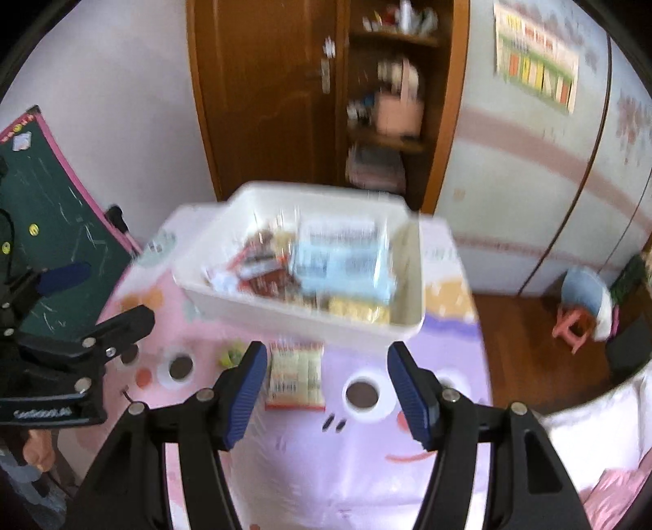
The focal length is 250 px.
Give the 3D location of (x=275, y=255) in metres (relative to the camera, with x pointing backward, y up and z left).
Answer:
(-0.372, 0.039, 0.079)

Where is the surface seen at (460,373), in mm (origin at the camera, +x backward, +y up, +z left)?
(-283, -123, -179)

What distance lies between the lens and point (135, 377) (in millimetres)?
268

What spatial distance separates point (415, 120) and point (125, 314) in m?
1.000

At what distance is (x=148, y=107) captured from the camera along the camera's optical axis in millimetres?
735

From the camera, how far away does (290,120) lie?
47.53 inches

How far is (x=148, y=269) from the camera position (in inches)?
16.22

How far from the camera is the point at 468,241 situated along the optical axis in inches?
38.28

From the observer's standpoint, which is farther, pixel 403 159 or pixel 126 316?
pixel 403 159

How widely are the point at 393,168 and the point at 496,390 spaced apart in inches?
45.46

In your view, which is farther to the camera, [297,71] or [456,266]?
[297,71]

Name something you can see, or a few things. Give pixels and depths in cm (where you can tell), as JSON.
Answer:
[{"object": "white bin", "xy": [285, 318], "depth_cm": 26.6}, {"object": "green chalkboard", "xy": [53, 220]}]

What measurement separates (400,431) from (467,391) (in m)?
0.106

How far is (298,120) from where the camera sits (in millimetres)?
1204

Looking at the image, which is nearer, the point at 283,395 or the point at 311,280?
the point at 283,395

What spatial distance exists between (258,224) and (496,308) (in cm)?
130.4

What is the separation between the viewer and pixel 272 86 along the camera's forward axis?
104.3 centimetres

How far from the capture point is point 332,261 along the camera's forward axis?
1.102 ft
